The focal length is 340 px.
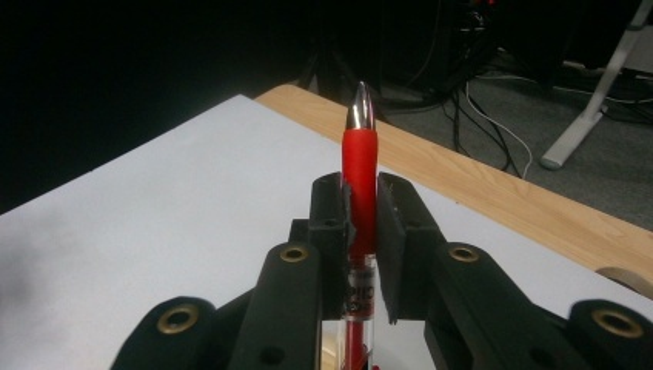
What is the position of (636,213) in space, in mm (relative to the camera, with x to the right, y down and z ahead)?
(1013, 94, 1084)

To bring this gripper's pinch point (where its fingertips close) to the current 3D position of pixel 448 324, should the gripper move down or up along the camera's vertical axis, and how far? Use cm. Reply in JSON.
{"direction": "down", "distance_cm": 2.2}

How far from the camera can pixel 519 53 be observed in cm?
157.7

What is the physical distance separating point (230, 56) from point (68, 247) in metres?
0.537

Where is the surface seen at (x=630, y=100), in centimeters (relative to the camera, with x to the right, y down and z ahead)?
(136.2, -37.4, 148.7)

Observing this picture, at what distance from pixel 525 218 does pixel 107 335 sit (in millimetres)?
414

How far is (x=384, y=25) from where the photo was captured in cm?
141.9

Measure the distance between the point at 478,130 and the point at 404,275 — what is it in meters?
1.574

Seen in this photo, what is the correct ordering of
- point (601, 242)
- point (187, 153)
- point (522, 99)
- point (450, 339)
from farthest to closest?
1. point (522, 99)
2. point (187, 153)
3. point (601, 242)
4. point (450, 339)

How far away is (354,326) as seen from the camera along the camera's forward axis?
0.096 m

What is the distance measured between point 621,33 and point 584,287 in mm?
1518

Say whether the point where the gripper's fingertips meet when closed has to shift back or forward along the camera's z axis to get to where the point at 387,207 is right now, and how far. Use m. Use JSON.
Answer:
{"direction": "back", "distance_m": 0.025}

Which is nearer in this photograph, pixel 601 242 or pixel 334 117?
pixel 601 242

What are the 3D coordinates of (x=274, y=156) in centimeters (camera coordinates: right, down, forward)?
(-6.7, -3.7, 44.0)

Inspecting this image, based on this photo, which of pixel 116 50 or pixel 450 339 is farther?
pixel 116 50

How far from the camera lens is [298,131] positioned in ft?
1.561

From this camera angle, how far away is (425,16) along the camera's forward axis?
1326 millimetres

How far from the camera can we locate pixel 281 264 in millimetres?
68

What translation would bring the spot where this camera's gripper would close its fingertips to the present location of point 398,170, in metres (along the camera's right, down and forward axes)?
(0.083, -0.025, 0.313)

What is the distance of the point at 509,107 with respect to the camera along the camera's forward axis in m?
1.580

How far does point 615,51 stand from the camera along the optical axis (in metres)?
1.227

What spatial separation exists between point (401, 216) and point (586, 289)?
0.283 metres

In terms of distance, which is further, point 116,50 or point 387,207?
point 116,50

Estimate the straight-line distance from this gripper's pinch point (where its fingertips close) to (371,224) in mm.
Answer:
16

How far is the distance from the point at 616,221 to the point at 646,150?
133.7 centimetres

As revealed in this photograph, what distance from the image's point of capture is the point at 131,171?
44.9 centimetres

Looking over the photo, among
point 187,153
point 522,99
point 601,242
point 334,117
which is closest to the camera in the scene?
point 601,242
